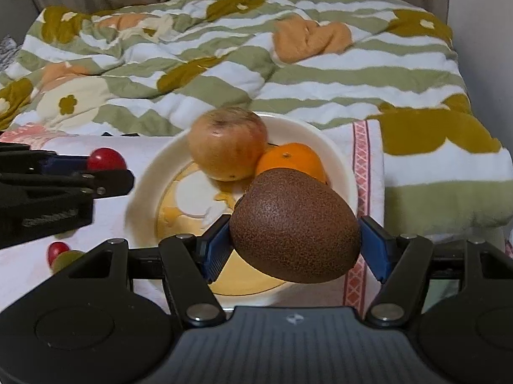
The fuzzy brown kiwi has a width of 53 millimeters.
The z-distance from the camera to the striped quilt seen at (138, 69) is 825 millimeters.
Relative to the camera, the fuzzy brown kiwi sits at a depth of 114 millimeters.
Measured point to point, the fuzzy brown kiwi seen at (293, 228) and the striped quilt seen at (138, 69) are 883 millimeters apart.
